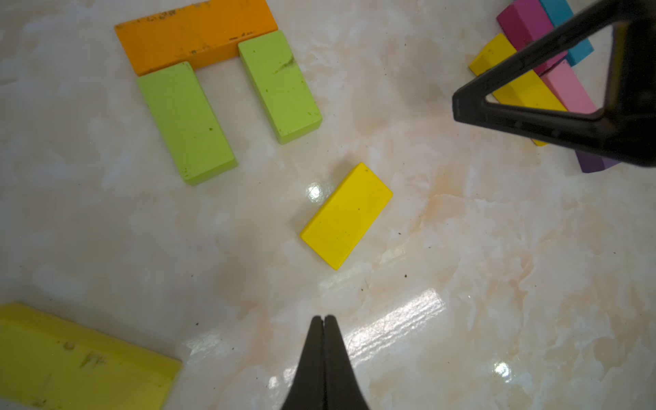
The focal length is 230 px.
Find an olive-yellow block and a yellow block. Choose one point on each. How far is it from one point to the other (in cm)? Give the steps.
Olive-yellow block: at (71, 361), depth ≈ 11.0 cm
Yellow block: at (346, 215), depth ≈ 14.2 cm
Gap across the image ≈ 14.9 cm
Depth gap = 14.2 - 11.0 = 3.2 cm
Straight-line distance = sqrt(gap across the image^2 + depth gap^2) = sqrt(14.9^2 + 3.2^2) = 15.2 cm
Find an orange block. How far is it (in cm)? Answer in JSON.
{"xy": [195, 33], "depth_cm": 13.5}
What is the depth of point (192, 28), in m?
0.14
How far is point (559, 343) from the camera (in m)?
0.18
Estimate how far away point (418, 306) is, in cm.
16.3
